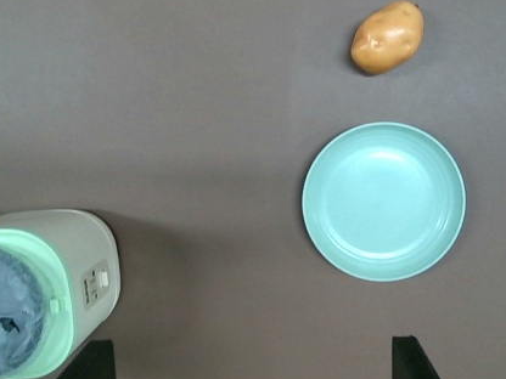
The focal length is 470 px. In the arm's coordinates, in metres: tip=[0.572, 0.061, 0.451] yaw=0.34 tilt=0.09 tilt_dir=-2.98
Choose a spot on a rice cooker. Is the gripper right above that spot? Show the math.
Rice cooker: pixel (9, 294)
Spot straight below the gripper: (310, 175)
Gap right in the image ≈ -0.292 m
Gap up in the image ≈ -0.096 m
Image right, in the arm's axes = (cos(yaw), sin(yaw)) = (cos(0.34), sin(0.34)) = (0.943, 0.333)
Image up, in the arm's axes = (-sin(yaw), cos(yaw)) = (-0.333, 0.943)
Move = gap right × image right + gap up × image up = -0.292 × (0.943, 0.333) + (-0.096) × (-0.333, 0.943) = (-0.243, -0.188) m
New position = tip + move = (0.572, 0.061) + (-0.243, -0.188) = (0.329, -0.127) m
Distance to move = √((-0.243)² + (-0.188)²) = 0.307 m
Lined up (within 0.02 m)? 0.307 ≥ 0.02, so no
